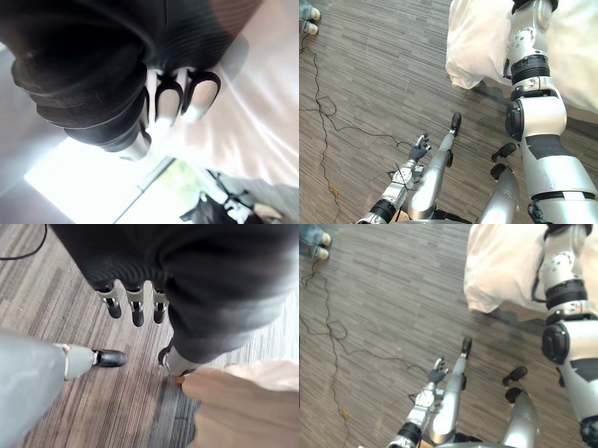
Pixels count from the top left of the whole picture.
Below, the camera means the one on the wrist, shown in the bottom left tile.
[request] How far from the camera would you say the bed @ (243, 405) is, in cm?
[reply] 32.5cm
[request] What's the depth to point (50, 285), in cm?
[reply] 50.4cm
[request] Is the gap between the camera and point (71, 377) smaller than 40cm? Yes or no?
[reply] yes
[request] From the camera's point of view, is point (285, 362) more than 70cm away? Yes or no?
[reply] no
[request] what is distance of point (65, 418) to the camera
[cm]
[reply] 47.0cm
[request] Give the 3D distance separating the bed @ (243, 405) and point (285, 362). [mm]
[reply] 132mm
